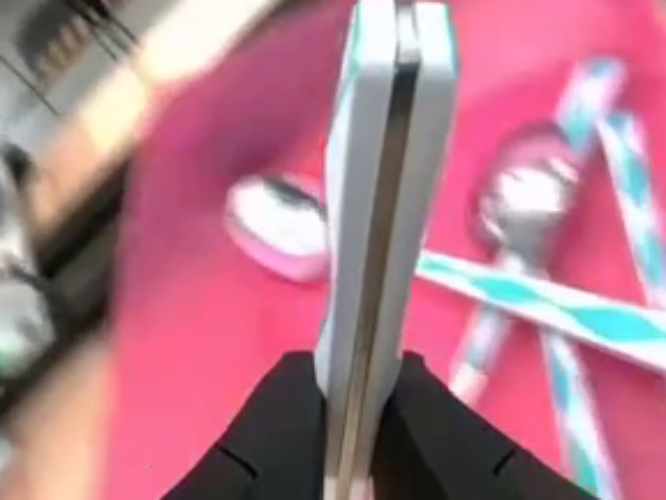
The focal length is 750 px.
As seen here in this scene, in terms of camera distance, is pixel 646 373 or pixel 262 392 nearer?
pixel 262 392

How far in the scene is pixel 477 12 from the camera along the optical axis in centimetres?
29.0

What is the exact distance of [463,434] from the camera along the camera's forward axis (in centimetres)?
7.8

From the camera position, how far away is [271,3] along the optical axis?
0.380 m

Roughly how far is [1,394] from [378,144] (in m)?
0.347

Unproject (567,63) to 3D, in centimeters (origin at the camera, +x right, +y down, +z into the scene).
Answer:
(8.5, -6.8, 28.2)

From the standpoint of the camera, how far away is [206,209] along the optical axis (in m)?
0.300

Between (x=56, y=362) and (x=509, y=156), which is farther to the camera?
(x=56, y=362)

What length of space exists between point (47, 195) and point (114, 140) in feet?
0.181

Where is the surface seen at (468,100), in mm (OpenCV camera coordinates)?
(53, -59, 301)

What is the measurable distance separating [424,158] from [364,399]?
1.23 inches

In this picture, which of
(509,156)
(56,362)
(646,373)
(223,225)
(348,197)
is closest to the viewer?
(348,197)

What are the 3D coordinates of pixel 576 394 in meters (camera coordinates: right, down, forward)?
(0.069, 0.041, 0.218)

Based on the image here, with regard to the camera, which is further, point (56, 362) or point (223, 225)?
point (56, 362)

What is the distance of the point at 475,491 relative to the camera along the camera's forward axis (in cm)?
6.7

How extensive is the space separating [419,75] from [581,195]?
7.96 inches

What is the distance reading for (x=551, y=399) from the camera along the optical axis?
8.92 inches

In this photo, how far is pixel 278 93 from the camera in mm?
312

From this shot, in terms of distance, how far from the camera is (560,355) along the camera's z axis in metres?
0.226

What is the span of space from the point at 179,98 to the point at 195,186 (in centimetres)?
3.6

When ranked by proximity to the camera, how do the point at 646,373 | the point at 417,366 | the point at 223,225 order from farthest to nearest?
the point at 223,225 → the point at 646,373 → the point at 417,366

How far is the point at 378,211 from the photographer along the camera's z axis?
7.1cm

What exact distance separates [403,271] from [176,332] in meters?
0.199
